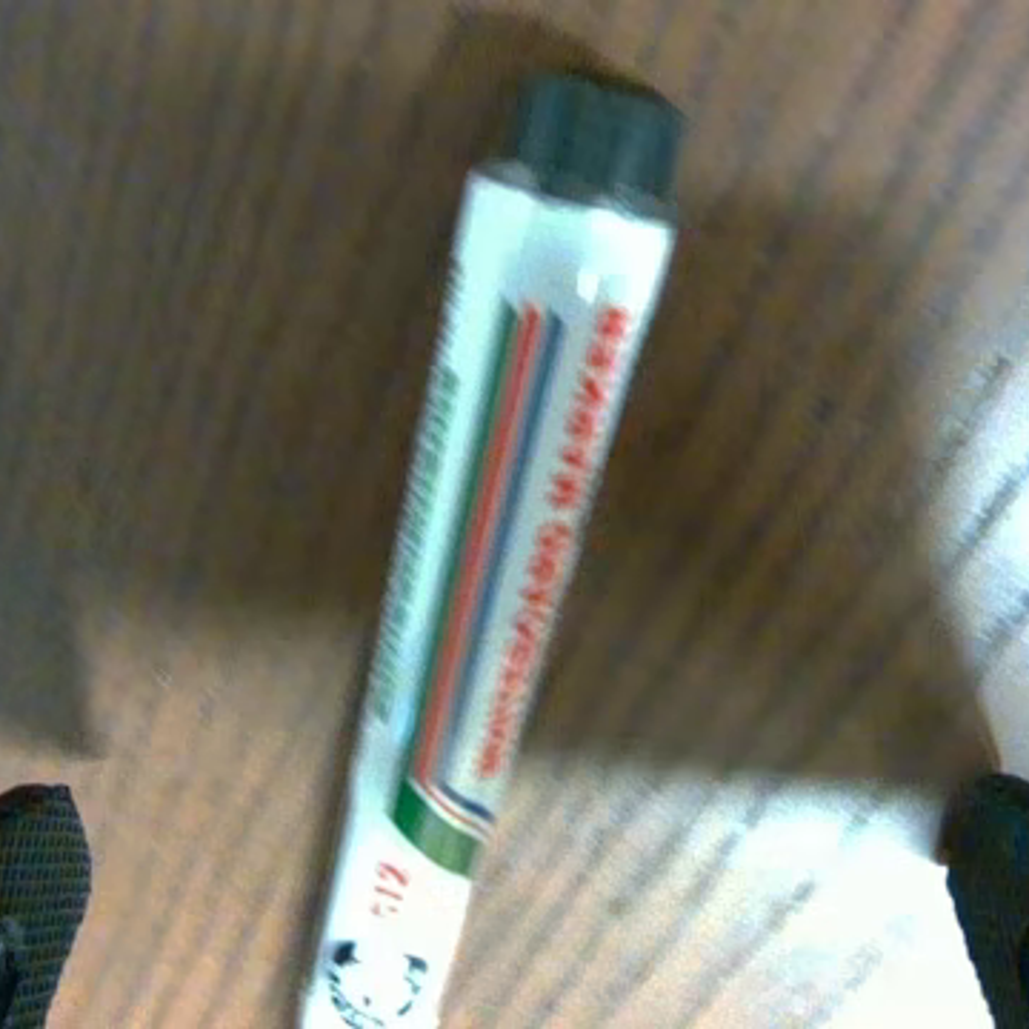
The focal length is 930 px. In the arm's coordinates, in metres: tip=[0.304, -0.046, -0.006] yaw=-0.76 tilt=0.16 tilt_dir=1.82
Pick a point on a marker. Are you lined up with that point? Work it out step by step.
Marker: at (564, 232)
Where the gripper would land: (507, 851)
Offset right in the image ≈ 0.005 m
Offset up in the image ≈ 0.061 m
Image right, in the arm's axes = (cos(yaw), sin(yaw)) = (cos(-0.76), sin(-0.76)) = (0.725, -0.689)
Image up, in the arm's axes = (-sin(yaw), cos(yaw)) = (0.689, 0.725)
Move = offset right × image right + offset up × image up = 0.005 × (0.725, -0.689) + 0.061 × (0.689, 0.725) = (0.046, 0.041) m
New position = tip + move = (0.304, -0.046) + (0.046, 0.041) = (0.350, -0.005) m
Distance to move = √(0.046² + 0.041²) = 0.062 m
Lined up (within 0.02 m)? 0.062 ≥ 0.02, so no
